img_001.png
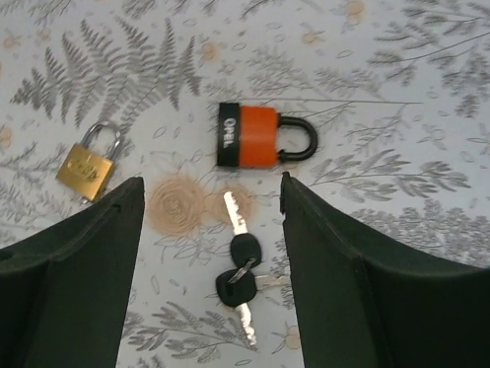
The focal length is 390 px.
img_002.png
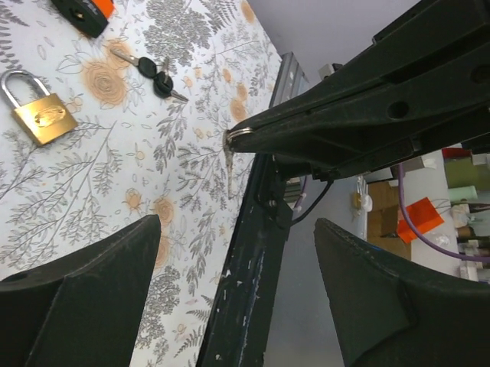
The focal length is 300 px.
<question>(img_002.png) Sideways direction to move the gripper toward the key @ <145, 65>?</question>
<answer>left</answer>
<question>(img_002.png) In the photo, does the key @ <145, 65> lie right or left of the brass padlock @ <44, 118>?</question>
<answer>right</answer>
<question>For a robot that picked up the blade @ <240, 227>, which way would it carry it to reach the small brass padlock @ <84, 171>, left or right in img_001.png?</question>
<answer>left</answer>
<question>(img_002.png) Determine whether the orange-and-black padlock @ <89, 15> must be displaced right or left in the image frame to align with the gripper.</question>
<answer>right</answer>
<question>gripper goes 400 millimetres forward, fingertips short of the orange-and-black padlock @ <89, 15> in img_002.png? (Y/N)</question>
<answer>N</answer>
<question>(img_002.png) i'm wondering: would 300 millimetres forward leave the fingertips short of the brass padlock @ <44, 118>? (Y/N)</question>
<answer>N</answer>
